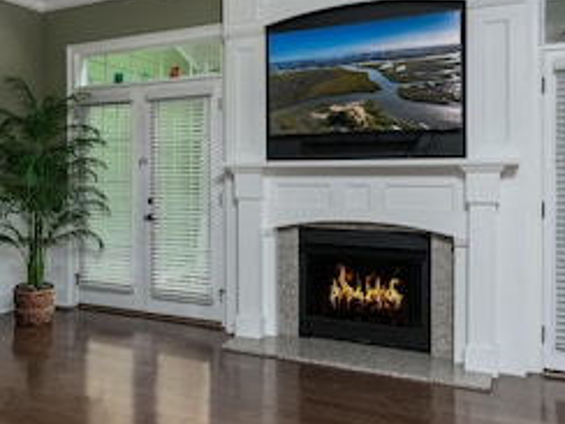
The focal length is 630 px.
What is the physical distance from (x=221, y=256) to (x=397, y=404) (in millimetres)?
2082

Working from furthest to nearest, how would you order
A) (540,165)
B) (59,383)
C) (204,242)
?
1. (204,242)
2. (540,165)
3. (59,383)

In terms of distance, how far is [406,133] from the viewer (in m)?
4.49

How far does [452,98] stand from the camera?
14.3 ft

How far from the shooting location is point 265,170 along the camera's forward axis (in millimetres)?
4841

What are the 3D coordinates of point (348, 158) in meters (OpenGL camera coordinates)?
(0.43, 0.39, -4.63)

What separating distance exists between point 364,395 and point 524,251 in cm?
143

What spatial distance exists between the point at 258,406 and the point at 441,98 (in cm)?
236

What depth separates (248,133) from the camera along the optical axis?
194 inches

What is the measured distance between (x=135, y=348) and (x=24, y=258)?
1.92 metres

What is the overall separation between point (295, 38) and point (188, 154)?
1347mm

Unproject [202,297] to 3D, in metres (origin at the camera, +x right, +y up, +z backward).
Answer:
(-0.72, -0.73, -5.32)

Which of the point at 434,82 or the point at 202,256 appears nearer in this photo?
the point at 434,82

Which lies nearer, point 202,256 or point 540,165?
point 540,165

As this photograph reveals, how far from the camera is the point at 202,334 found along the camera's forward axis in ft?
16.3

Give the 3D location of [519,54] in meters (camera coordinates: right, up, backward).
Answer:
(1.45, 1.00, -4.23)

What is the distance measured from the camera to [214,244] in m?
5.24

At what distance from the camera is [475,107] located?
4334mm

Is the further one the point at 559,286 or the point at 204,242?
the point at 204,242

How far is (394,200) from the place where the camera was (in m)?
4.57

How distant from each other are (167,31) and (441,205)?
8.67 feet

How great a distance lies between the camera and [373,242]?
464 centimetres

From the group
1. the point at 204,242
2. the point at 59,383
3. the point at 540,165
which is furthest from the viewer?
the point at 204,242
